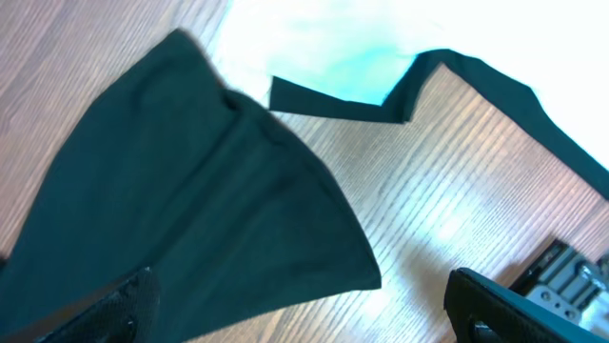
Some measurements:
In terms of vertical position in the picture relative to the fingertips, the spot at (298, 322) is further down.
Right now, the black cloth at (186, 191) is 26.7 cm from the gripper tips.
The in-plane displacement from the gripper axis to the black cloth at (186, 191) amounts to 12.5 cm to the left and 8.8 cm down.
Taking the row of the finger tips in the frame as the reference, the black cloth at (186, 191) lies above it.
